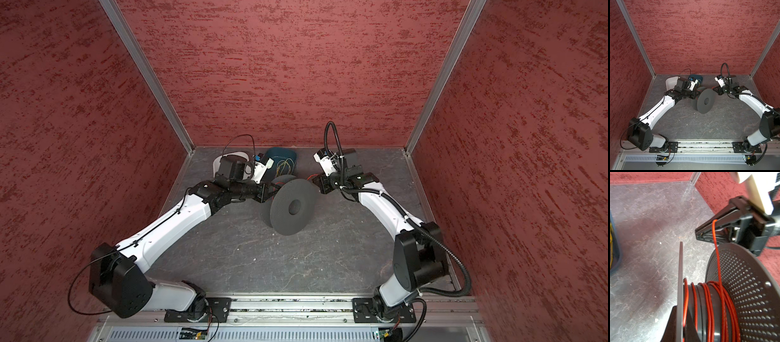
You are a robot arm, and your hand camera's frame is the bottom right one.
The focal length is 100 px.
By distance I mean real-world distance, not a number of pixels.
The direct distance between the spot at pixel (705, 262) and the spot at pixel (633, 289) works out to 12.2 in.
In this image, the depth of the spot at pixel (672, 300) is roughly 12.1 in.
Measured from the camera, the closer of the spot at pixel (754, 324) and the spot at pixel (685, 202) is the spot at pixel (754, 324).
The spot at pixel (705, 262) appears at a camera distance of 18.0 in.
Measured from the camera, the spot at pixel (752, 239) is 6.5 in away.
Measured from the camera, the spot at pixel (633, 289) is 10.0 in away.
